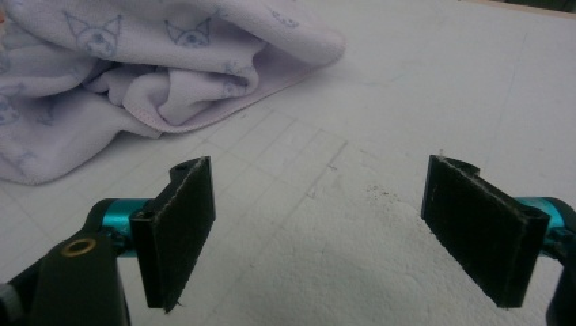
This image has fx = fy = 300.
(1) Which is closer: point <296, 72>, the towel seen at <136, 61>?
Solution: The towel seen at <136, 61>.
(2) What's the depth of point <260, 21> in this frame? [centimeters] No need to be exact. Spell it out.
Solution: Eighteen centimetres.
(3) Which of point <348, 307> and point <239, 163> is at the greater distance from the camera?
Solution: Point <239, 163>.
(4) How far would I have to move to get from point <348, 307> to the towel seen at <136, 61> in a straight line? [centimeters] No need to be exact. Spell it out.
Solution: Seventeen centimetres.
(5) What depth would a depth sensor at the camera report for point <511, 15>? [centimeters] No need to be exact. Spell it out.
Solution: Twenty-nine centimetres.
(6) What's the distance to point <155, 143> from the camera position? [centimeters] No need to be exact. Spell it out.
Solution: Nineteen centimetres.
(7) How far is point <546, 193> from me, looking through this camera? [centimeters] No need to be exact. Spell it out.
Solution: Fifteen centimetres.
